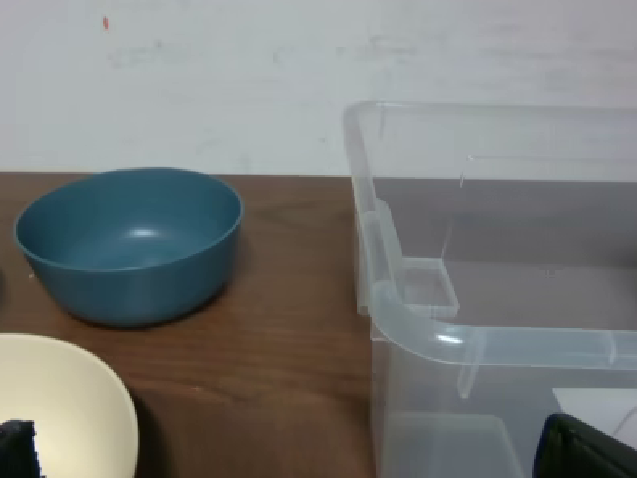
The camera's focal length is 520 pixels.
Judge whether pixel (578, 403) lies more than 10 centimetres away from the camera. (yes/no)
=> yes
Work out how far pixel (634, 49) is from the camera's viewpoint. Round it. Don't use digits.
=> fifty-six centimetres
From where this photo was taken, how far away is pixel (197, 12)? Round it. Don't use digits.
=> fifty-three centimetres
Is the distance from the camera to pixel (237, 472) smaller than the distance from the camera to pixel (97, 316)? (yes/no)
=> yes
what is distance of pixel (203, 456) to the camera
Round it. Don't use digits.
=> twenty-seven centimetres
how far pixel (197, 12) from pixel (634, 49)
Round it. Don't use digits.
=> forty-four centimetres
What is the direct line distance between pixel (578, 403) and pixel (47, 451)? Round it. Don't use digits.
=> twenty-five centimetres
